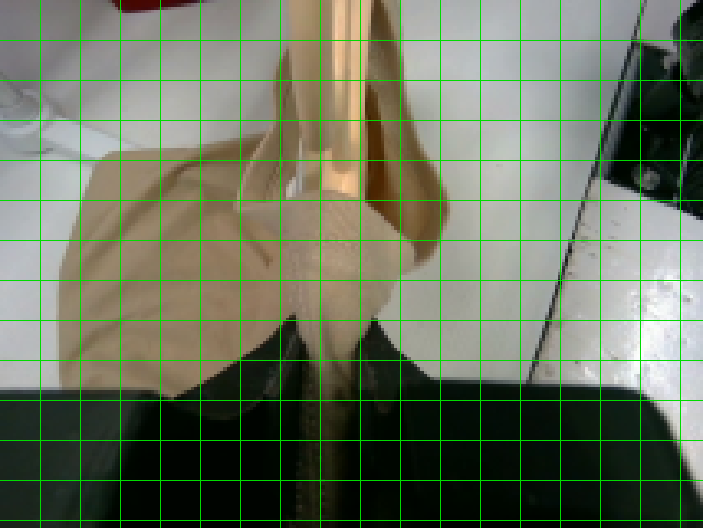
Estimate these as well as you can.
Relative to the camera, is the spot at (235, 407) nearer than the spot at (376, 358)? yep
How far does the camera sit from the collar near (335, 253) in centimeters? 10.9 cm
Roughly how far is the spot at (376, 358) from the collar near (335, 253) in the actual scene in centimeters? 2.8 cm
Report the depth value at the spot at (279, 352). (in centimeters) 10.2 cm
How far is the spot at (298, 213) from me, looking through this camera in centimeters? 11.7 cm
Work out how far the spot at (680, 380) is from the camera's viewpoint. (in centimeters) 38.6 cm
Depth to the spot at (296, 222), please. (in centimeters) 11.8 cm
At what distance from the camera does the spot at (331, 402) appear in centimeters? 10.2 cm
